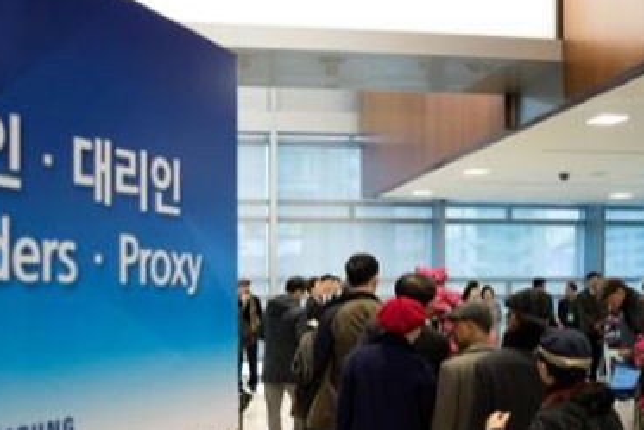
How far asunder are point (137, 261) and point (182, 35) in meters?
0.42

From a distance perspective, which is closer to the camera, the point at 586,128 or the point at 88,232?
the point at 88,232

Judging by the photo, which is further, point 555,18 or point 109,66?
point 555,18

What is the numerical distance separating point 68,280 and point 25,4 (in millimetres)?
370

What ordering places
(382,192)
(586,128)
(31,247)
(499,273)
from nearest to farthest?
1. (31,247)
2. (586,128)
3. (382,192)
4. (499,273)

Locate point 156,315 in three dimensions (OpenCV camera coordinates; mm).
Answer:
(-270, 166, 1253)

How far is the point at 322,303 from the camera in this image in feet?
21.5

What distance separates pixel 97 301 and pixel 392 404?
276 cm

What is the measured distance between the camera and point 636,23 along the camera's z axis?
173 inches

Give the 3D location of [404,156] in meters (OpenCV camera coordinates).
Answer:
(1.12, -0.76, 10.64)

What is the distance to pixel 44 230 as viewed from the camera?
104cm

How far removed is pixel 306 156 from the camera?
47.6 feet

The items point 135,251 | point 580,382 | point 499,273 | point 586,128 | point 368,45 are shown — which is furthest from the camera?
point 499,273

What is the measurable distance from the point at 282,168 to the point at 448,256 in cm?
361

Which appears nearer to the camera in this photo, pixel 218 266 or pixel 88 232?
pixel 88 232

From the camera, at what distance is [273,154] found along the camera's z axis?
14031mm

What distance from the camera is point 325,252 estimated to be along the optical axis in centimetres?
1446

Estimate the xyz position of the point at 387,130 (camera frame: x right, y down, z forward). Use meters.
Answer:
(0.98, -1.23, 11.81)

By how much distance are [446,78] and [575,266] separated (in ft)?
37.6

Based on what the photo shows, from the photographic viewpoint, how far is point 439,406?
352cm

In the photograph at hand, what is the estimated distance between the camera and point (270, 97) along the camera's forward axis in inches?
545

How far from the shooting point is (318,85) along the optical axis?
5392 mm

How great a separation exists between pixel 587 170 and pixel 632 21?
199 inches
